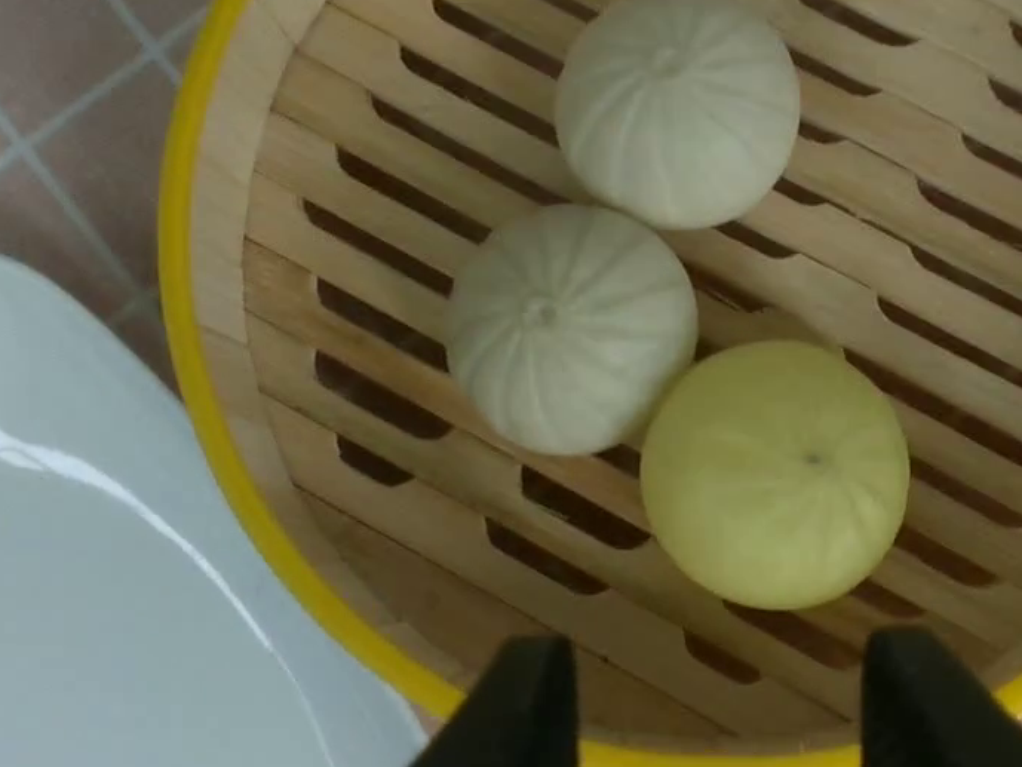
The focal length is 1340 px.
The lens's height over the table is 323 millimetres.
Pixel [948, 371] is 27 millimetres above the table.
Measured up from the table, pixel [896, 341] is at 27 millimetres.
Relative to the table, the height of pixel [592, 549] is 26 millimetres.
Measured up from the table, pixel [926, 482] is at 27 millimetres.
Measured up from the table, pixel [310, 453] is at 28 millimetres.
